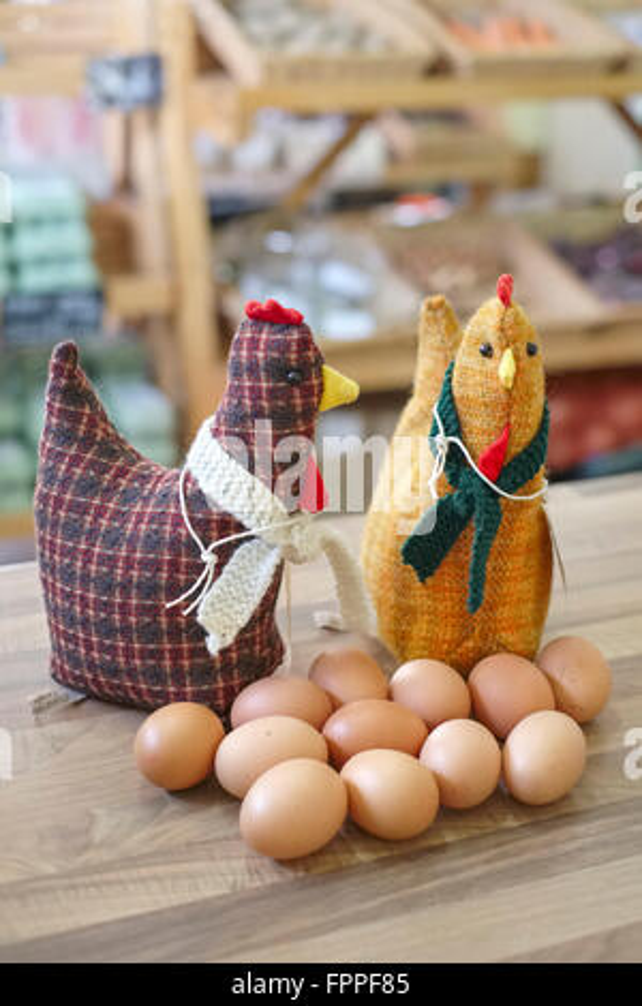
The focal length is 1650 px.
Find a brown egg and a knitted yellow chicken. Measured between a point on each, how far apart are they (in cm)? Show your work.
Brown egg: at (264, 750), depth ≈ 83.7 cm
Knitted yellow chicken: at (465, 495), depth ≈ 89.8 cm
Offset in the image plane ≈ 16.9 cm
Depth offset = 89.8 - 83.7 = 6.1 cm
Distance = sqrt(offset in the image plane^2 + depth offset^2) = sqrt(16.9^2 + 6.1^2) = 18.0 cm
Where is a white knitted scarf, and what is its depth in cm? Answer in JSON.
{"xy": [260, 551], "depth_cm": 88.2}
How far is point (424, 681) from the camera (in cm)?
89.3
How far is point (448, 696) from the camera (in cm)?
88.5
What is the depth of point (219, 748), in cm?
85.5
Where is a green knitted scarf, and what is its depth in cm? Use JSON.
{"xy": [467, 501], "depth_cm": 89.9}
